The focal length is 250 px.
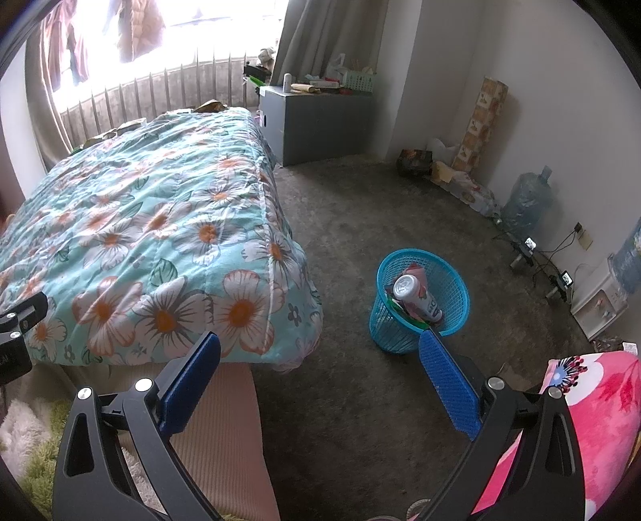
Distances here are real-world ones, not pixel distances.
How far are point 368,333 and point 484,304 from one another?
527 mm

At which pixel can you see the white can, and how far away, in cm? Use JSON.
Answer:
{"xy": [416, 299], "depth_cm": 53.9}

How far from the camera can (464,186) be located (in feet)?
4.05

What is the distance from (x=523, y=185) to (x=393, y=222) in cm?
87.4

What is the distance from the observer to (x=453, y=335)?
723 mm

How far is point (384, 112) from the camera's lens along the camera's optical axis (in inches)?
50.76

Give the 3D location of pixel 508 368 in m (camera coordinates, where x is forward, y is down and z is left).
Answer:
(0.640, 0.371, -0.688)

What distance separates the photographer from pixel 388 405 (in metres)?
0.57

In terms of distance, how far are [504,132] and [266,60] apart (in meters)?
1.79

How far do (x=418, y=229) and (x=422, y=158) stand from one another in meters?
0.54

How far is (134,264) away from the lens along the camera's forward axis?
0.561ft

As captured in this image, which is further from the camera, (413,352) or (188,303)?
(413,352)

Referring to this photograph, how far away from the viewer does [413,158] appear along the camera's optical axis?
1.29 m

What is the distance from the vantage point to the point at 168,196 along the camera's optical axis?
23.6 cm

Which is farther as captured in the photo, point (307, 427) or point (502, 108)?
point (502, 108)

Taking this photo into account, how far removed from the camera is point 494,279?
914 millimetres

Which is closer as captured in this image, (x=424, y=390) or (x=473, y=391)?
(x=473, y=391)

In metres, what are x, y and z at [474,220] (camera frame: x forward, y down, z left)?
(1.200, -0.261, -0.898)
